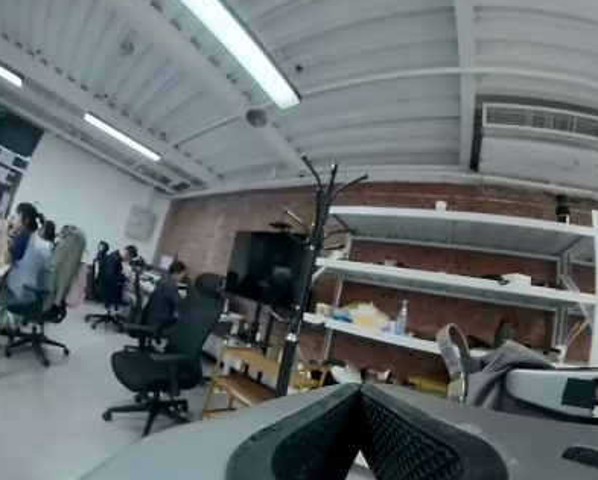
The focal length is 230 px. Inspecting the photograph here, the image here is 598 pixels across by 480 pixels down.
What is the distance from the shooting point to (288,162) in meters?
2.932

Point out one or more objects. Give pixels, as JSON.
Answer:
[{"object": "branching hooks", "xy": [321, 185]}]

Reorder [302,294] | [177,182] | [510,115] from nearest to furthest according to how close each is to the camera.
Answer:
[302,294] → [510,115] → [177,182]

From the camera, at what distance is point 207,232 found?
383.3 centimetres

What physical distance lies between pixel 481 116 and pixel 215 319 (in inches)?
102.23

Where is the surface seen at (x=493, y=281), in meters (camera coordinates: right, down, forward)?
(1.071, 0.205, 0.973)

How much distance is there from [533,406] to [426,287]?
178.9 centimetres

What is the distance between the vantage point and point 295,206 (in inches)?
115.13

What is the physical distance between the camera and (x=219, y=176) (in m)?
4.273

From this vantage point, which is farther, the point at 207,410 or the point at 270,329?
the point at 270,329

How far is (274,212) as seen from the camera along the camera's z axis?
3.099 m

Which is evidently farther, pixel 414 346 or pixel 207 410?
pixel 207 410

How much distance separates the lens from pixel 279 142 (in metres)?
2.689

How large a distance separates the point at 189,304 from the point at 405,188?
2240 millimetres

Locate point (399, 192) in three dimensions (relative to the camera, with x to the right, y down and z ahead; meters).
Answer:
(1.005, -0.508, 2.202)

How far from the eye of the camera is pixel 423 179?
2072 millimetres

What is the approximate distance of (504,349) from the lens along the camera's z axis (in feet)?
0.437

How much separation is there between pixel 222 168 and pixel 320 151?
6.376ft
